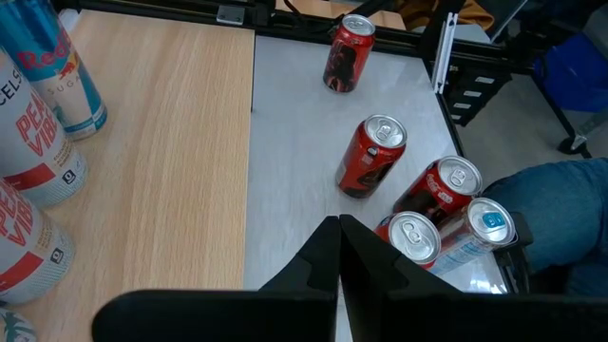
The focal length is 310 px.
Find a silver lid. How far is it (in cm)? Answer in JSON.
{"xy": [385, 129], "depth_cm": 37.2}
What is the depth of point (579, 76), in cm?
204.2
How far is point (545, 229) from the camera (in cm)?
59.7
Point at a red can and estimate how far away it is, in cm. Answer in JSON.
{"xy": [353, 41], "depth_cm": 48.8}
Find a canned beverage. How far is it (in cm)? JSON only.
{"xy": [376, 147], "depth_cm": 36.0}
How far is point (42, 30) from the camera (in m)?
0.18
